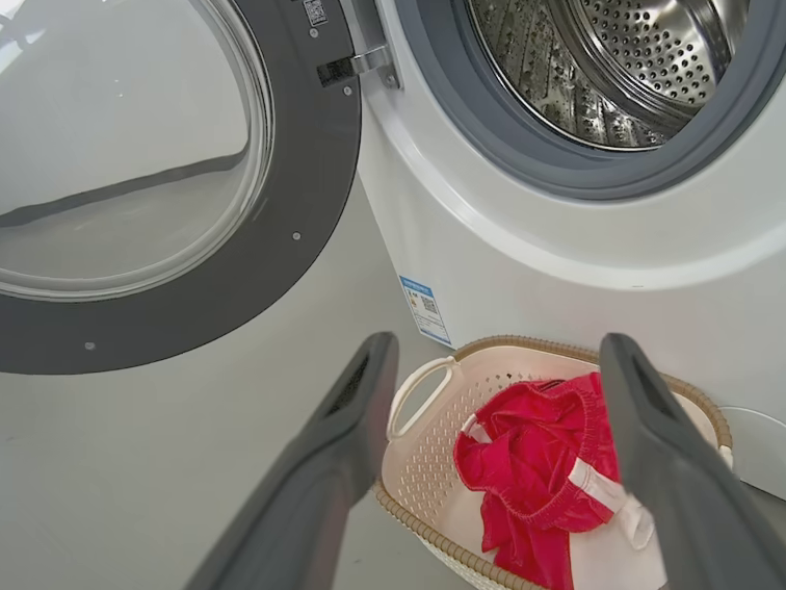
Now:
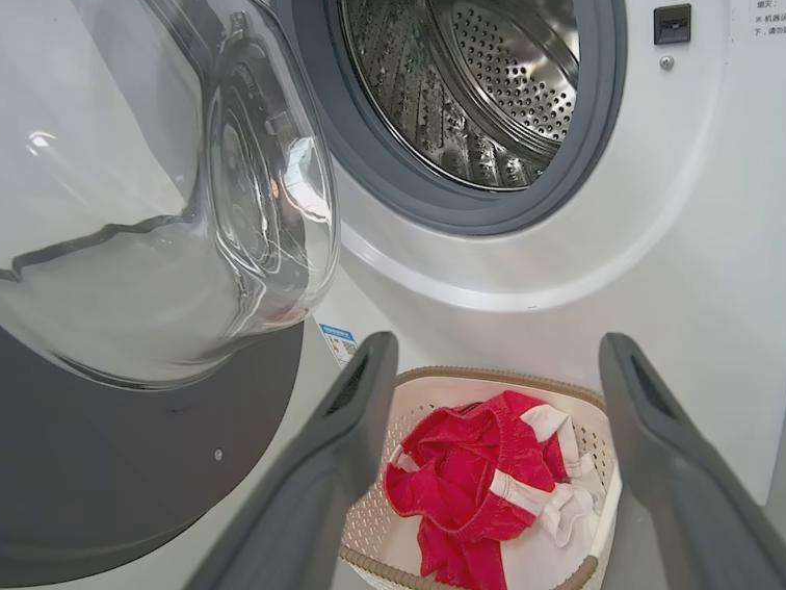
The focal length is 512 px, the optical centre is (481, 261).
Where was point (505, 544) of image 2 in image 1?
[576, 536]
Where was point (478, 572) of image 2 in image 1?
[543, 561]
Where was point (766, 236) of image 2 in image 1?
out of view
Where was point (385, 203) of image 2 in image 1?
[484, 155]
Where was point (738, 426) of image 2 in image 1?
out of view
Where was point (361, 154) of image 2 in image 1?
[464, 99]
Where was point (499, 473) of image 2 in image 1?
[580, 462]
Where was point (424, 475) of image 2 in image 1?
[497, 448]
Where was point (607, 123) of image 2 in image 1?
[774, 76]
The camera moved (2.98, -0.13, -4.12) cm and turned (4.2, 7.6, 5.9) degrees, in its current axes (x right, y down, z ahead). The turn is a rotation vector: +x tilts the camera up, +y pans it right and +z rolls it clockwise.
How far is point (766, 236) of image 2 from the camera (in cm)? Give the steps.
In image 1: out of view, so can't triangulate
Depth ≈ 33.9 cm
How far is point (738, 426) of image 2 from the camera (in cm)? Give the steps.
In image 1: out of view, so can't triangulate
Depth ≈ 44.2 cm
